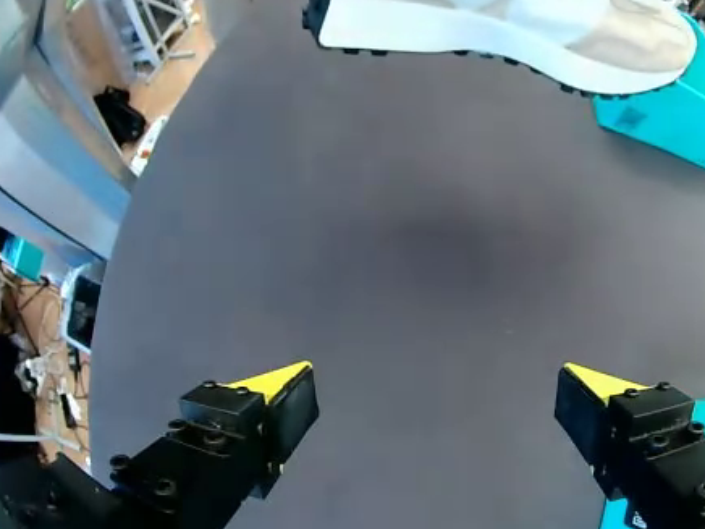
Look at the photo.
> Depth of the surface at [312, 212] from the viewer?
0.368m
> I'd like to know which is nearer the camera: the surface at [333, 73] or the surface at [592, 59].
The surface at [592, 59]
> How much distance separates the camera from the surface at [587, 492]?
0.247m
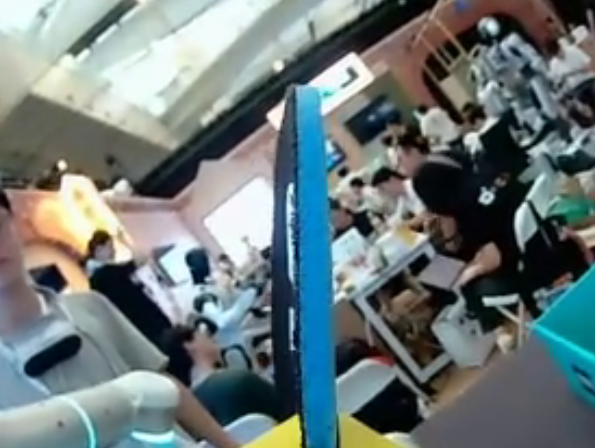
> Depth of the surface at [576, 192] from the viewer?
2.750m
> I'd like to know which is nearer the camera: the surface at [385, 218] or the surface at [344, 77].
The surface at [385, 218]
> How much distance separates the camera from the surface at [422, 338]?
2.638m
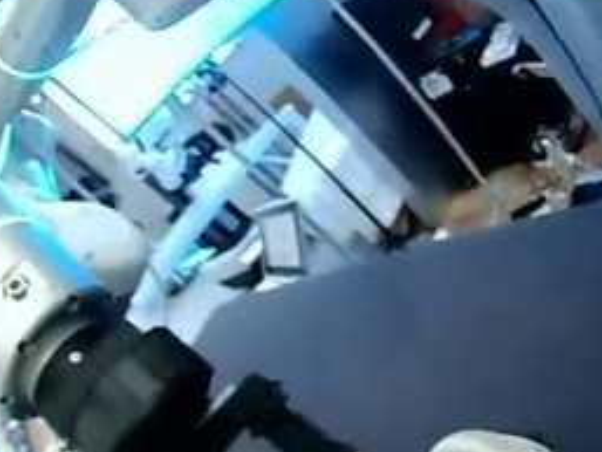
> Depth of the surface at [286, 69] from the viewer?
1.993m
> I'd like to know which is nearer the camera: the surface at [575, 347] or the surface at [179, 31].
The surface at [575, 347]
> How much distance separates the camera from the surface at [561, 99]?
1.892m
